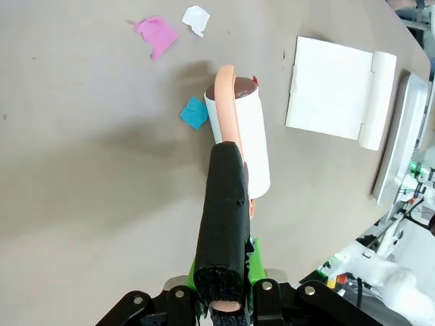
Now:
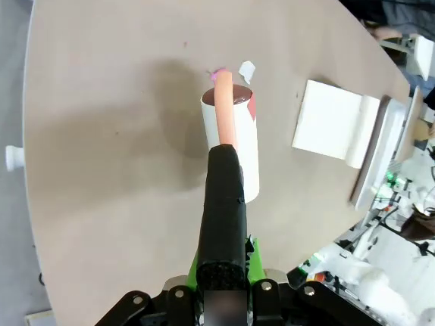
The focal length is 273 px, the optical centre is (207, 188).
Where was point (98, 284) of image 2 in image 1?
[32, 305]
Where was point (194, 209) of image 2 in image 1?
[144, 212]
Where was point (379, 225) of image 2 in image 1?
[404, 218]
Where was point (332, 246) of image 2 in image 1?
[354, 246]
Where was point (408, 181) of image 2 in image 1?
[432, 170]
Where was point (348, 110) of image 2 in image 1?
[356, 72]
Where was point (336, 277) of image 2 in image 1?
[359, 279]
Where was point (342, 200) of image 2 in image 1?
[361, 192]
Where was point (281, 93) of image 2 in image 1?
[260, 52]
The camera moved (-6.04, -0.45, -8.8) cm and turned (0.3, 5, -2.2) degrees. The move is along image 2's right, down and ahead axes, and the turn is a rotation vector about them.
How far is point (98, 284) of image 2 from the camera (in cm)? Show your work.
Match in image 1: (32, 305)
Lens distortion: too large to triangulate
Depth ~ 27.0 cm
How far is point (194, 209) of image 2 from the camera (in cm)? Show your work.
Match in image 1: (144, 212)
Lens distortion: small
Corrected for the turn = (144, 212) rotated by (-0.3, -5, 2.2) degrees = (117, 211)
Disparity in x = 117 - 194 = -77 px
Pixels from centre = 117 - 207 = -90 px
Depth = (focal length * move right - pixels from centre * move ahead) / disparity = (273 * (-6.04) - (-90) * (-8.8)) / (-77) = (-1648.92 - 792) / (-77) = -2440.92 / (-77) = 31.7 cm
